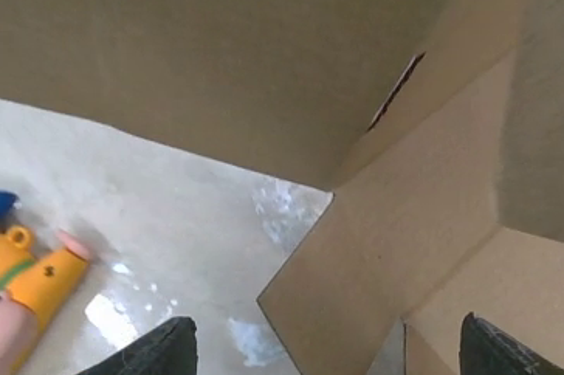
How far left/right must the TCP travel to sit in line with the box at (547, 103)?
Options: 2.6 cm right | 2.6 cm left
2.6 cm right
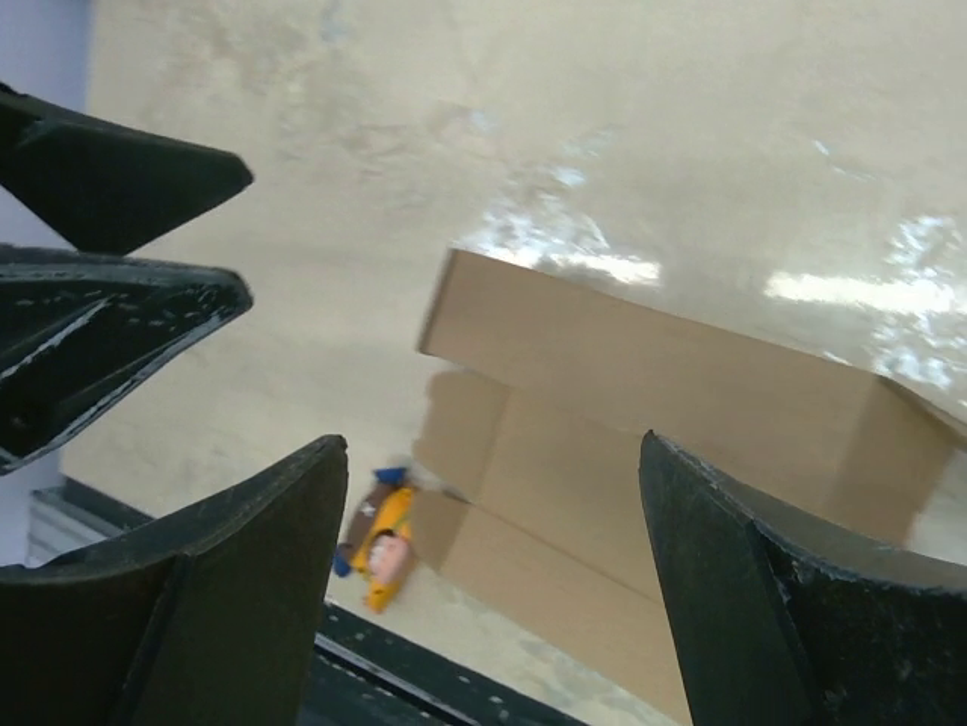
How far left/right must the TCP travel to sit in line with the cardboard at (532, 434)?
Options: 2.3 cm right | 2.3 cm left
2.3 cm right
